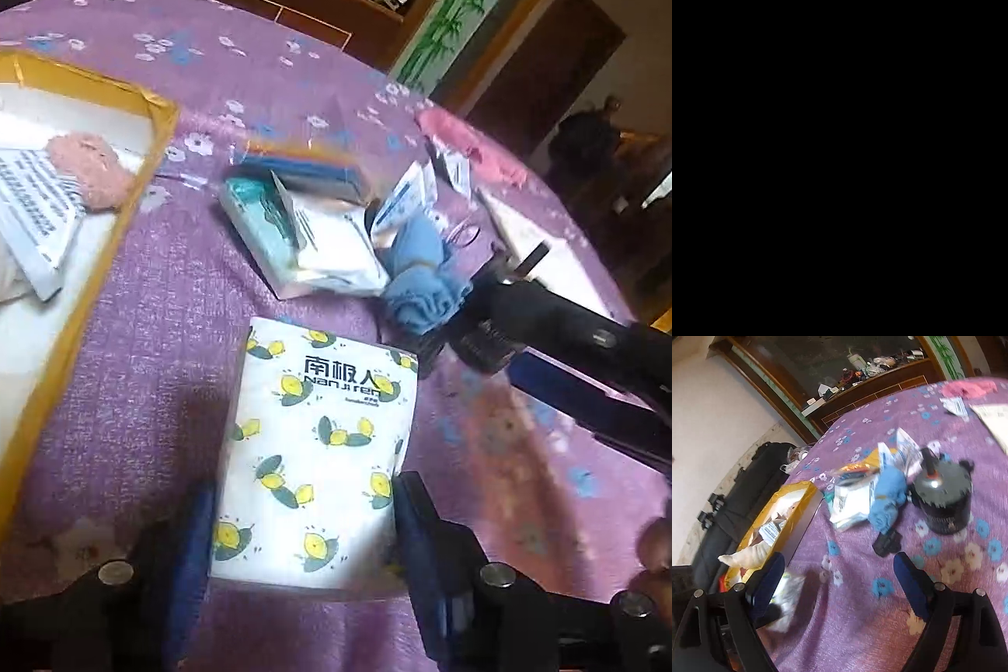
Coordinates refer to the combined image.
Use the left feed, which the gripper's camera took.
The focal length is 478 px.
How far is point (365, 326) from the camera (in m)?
0.267
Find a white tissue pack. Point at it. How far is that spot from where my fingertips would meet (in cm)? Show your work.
Where the fingertips would meet: at (302, 480), depth ≈ 13.1 cm
White tissue pack: at (320, 443), depth ≈ 11.4 cm
Ahead = object depth - fingertip depth = 11.4 - 13.1 = -1.7 cm
Right of the fingertips ≈ 0.4 cm
Down from the fingertips ≈ -1.4 cm
Total distance = √(ahead² + right² + down²) = √((-1.7)² + 0.4² + (-1.4)²) = 2.2 cm
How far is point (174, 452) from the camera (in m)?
0.169
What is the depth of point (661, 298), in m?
1.858
